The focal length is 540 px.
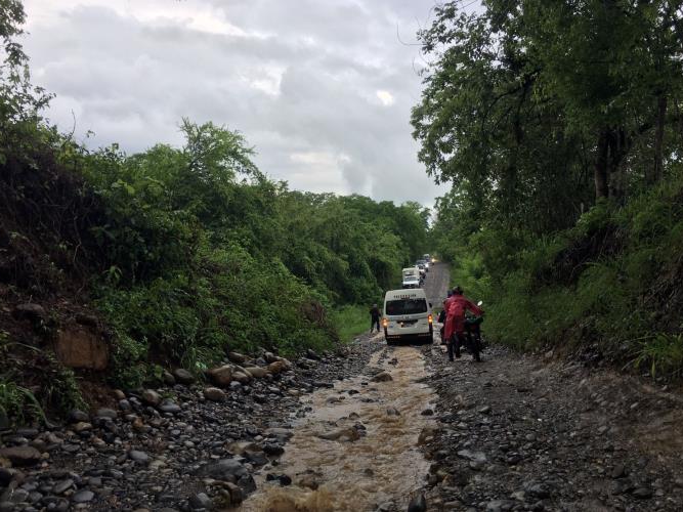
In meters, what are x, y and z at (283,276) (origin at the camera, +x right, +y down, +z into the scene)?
(-2.19, 0.79, 20.09)

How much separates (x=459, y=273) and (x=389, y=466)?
2203 inches

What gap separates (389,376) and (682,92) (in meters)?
8.01

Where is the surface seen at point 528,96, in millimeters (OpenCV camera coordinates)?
(5176, -4400, 14877)

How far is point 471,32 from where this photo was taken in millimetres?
12275

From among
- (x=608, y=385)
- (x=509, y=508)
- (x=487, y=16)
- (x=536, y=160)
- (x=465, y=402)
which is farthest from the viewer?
(x=536, y=160)

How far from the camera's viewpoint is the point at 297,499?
4.87 m

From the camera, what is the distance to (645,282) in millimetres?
7711

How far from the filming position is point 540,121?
15.9 meters

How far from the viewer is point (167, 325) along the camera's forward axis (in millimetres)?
8993

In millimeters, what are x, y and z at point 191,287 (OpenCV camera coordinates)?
(-3136, 656, 11209)

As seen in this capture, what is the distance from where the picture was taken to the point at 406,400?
30.5 ft

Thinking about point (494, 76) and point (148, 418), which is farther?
point (494, 76)

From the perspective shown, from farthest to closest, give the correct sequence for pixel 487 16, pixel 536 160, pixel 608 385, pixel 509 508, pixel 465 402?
pixel 536 160 → pixel 487 16 → pixel 465 402 → pixel 608 385 → pixel 509 508

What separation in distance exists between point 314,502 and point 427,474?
4.02 ft

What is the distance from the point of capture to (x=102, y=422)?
6.15 m

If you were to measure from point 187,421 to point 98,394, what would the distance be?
1171 mm

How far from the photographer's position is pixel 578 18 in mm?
9004

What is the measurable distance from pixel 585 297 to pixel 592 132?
487 centimetres

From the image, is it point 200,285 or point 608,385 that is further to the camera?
point 200,285

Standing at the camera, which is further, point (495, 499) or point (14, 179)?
point (14, 179)

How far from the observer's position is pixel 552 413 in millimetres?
6633

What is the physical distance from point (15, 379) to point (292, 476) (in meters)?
3.17
